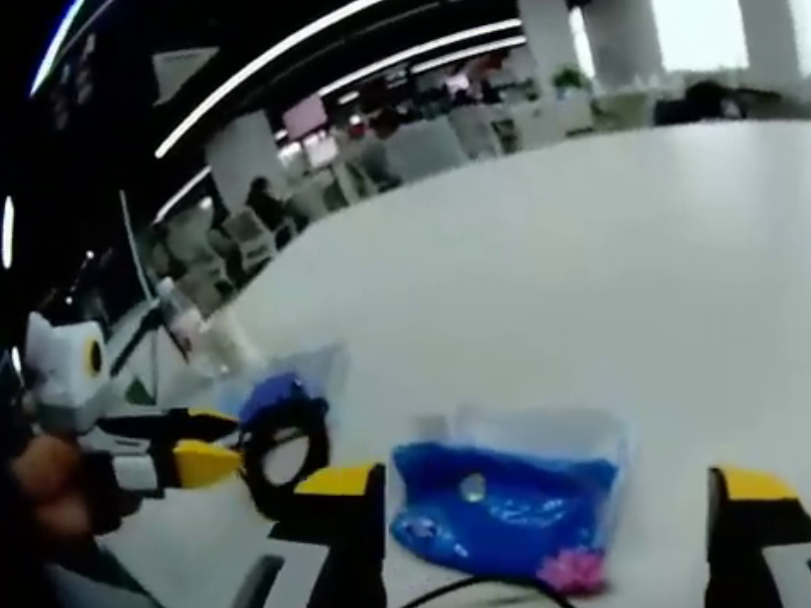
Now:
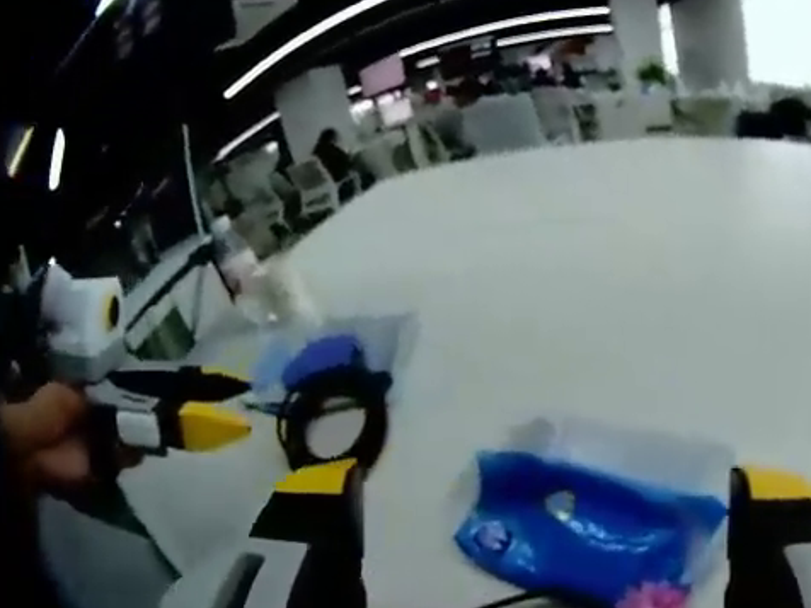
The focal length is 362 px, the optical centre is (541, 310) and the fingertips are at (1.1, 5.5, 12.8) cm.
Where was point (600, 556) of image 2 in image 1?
[516, 531]
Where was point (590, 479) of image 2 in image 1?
[495, 460]
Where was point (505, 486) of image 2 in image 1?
[422, 477]
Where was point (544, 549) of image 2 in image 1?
[466, 531]
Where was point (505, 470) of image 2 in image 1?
[418, 462]
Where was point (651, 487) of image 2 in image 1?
[548, 459]
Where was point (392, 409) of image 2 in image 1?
[332, 431]
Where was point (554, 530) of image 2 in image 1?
[473, 513]
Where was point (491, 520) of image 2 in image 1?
[420, 511]
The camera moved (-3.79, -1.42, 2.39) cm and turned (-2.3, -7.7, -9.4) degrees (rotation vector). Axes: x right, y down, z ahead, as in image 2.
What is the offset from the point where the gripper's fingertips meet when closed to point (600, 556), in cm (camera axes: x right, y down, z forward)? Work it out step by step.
In image 1: (516, 531)
Lens distortion: too large to triangulate
Estimated depth ≈ 14.5 cm
Right of the camera ≈ 2.9 cm
Down from the camera ≈ 11.9 cm
Offset = (right, down, depth) − fingertips = (2.9, 11.9, 14.5) − (1.1, 5.5, 12.8) = (1.8, 6.4, 1.7) cm
Is that point where the fingertips would close? no
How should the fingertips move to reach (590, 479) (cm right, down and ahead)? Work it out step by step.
In image 1: (495, 460)
Lens distortion: too large to triangulate
Estimated depth ≈ 16.7 cm
Right of the camera ≈ 2.4 cm
Down from the camera ≈ 8.5 cm
Offset = (right, down, depth) − fingertips = (2.4, 8.5, 16.7) − (1.1, 5.5, 12.8) = (1.3, 3.0, 3.9) cm
Is that point where the fingertips would close? no
